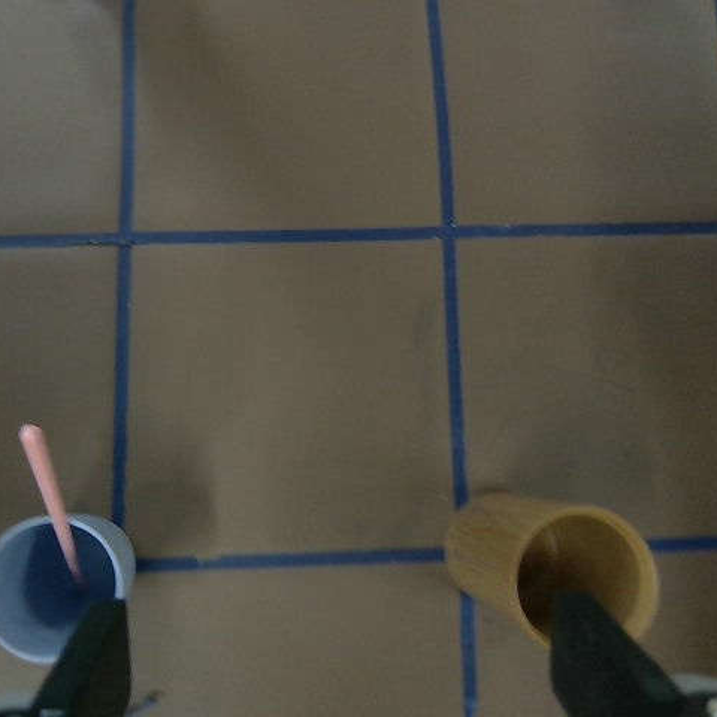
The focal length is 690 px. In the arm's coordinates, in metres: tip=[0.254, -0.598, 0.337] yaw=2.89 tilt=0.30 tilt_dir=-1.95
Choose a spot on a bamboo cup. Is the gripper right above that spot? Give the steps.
Bamboo cup: at (517, 548)
Spot straight below the gripper: (285, 530)
Gap right in the picture: about 0.121 m
Gap up in the picture: about -0.006 m
Picture right, in the arm's axes = (cos(yaw), sin(yaw)) = (cos(2.89), sin(2.89)) = (-0.969, 0.249)
Picture up, in the arm's axes = (-sin(yaw), cos(yaw)) = (-0.249, -0.969)
Move = gap right * picture right + gap up * picture up = 0.121 * (-0.969, 0.249) + (-0.006) * (-0.249, -0.969) = (-0.116, 0.036) m
New position = tip + move = (0.254, -0.598) + (-0.116, 0.036) = (0.138, -0.562) m
Length of the move = sqrt((-0.116)^2 + 0.036^2) = 0.121 m
Lined up (within 0.02 m)? 0.121 >= 0.02, so no
